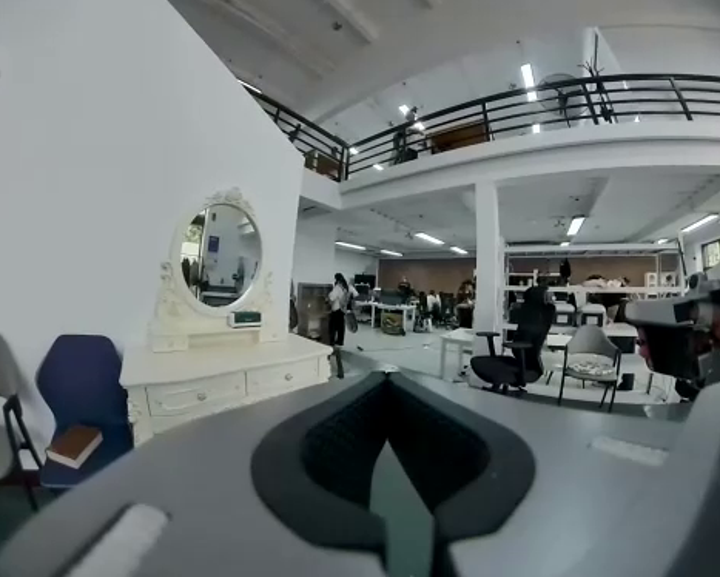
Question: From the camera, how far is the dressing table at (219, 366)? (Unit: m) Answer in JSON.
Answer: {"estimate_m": 0.87}

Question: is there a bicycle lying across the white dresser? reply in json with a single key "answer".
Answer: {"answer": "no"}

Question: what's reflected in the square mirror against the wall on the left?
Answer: the mirror is actually oval, not square, and it reflects part of a bright room.

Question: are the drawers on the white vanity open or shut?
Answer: the drawers on the vanity are shut.

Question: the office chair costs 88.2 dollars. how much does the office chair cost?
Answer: the office chair costs 88.2 dollars.

